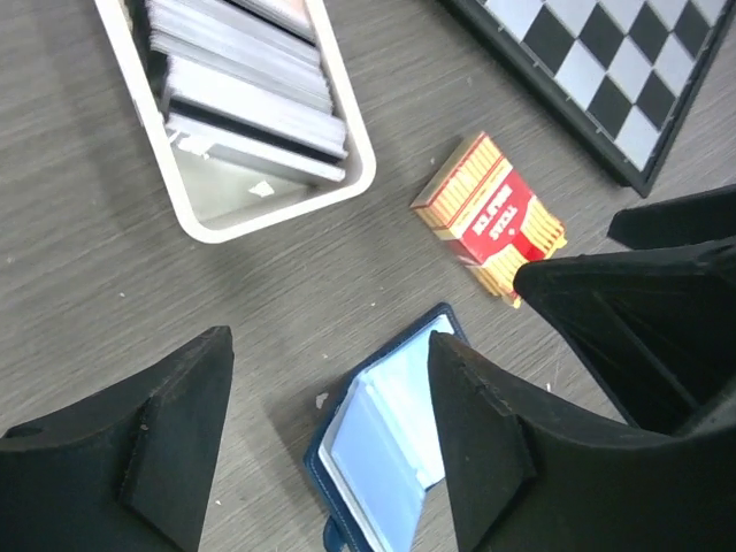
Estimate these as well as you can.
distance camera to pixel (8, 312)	232 mm
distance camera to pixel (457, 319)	348 mm
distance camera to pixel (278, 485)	297 mm
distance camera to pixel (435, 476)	337 mm
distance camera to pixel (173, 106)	211 mm
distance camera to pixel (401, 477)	305 mm
